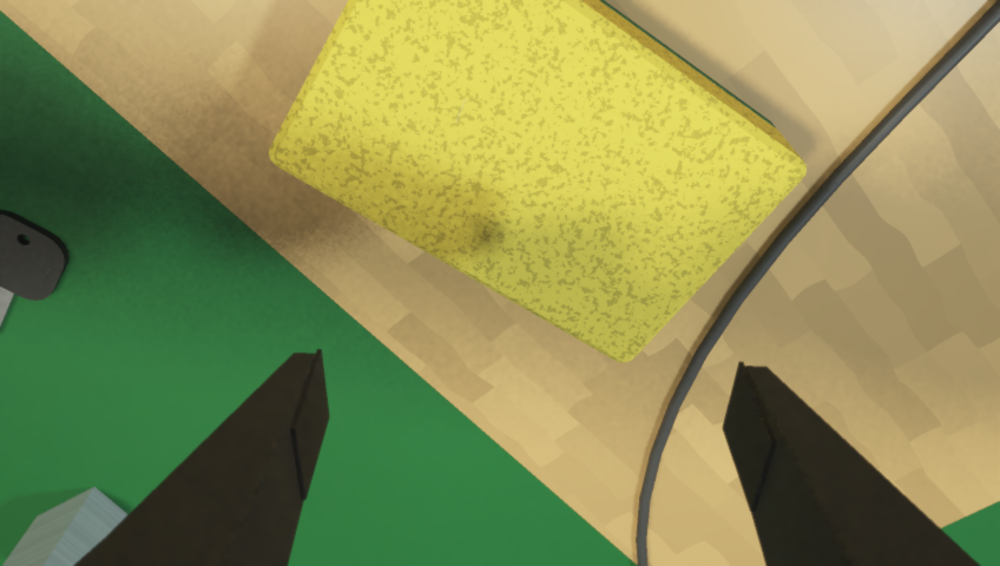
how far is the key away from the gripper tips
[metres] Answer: 0.189 meters.
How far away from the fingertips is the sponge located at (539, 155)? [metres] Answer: 0.072 meters.
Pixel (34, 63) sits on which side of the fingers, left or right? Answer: Left.
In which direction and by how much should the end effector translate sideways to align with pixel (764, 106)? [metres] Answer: Right 0.067 meters.
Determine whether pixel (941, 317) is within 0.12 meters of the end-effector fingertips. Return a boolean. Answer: False
